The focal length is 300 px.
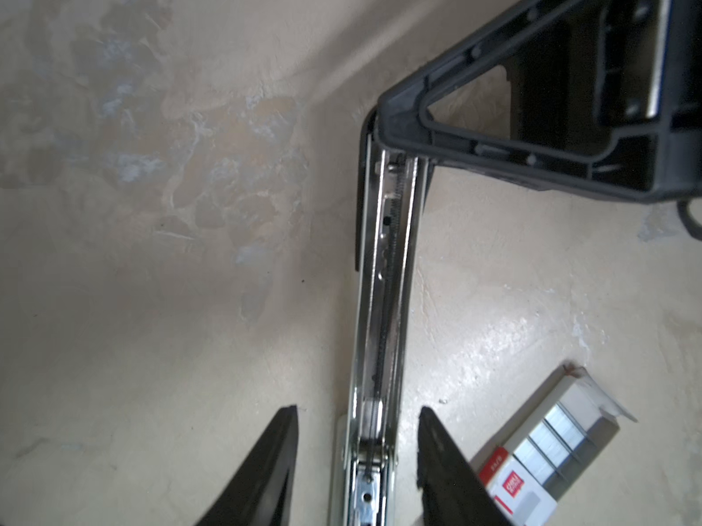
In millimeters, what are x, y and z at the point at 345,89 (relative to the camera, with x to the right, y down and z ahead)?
(-3, -91, 162)

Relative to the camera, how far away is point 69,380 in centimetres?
15.7

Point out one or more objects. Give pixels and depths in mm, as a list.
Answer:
- metal magazine (384, 282): 131 mm
- staples (549, 439): 168 mm
- red-and-white box (514, 487): 164 mm

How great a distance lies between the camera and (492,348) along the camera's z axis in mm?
173

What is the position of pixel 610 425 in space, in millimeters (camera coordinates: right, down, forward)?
(152, 89, 174)

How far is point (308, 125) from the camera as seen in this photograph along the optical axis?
0.162 metres

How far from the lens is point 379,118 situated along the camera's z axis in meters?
0.101

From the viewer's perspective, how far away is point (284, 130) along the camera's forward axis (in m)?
0.161

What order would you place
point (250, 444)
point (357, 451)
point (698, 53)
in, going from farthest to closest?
point (250, 444), point (357, 451), point (698, 53)

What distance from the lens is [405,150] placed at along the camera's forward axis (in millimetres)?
101

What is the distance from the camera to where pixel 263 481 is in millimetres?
66

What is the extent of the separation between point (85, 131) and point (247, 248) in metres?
0.100

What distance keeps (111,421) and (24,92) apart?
0.544ft

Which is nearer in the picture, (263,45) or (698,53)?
(698,53)

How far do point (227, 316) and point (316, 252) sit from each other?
0.057 m

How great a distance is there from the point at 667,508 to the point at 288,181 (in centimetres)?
29.2

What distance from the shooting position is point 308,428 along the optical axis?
0.166 meters

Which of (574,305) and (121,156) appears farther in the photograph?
(574,305)
